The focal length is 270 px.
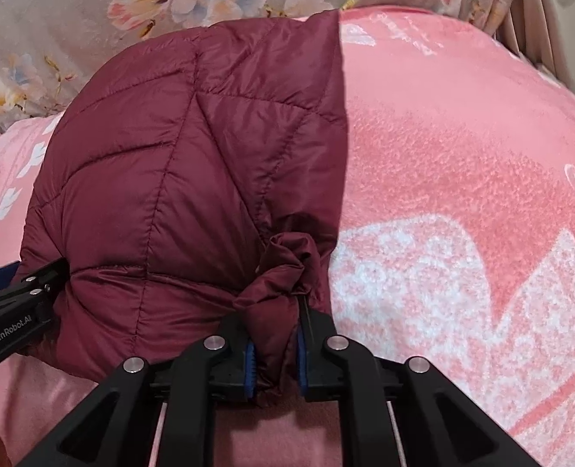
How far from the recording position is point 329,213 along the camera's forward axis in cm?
11.7

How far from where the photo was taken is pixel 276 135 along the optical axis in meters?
0.113

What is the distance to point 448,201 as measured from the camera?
151mm

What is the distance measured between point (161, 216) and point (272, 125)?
6.3 cm

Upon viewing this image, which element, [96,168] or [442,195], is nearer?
[96,168]

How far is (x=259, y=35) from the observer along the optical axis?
13.1 cm

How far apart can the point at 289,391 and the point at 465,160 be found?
20.0cm

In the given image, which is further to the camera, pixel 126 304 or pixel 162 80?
pixel 162 80

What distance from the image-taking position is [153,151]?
11.0 cm

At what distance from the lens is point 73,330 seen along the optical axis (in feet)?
0.317

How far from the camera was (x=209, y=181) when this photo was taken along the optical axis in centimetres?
10.9

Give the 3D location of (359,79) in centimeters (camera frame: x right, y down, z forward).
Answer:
(9.1, -18.9, 28.2)

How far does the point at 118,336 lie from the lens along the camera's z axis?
0.312ft

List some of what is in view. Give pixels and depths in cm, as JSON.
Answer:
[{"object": "pink blanket", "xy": [472, 210], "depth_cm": 14.3}]

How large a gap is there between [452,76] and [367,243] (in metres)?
0.323

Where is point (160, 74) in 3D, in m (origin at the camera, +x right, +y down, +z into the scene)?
(-0.075, -0.094, 0.125)

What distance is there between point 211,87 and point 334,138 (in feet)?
0.224

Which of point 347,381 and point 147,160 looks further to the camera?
point 147,160
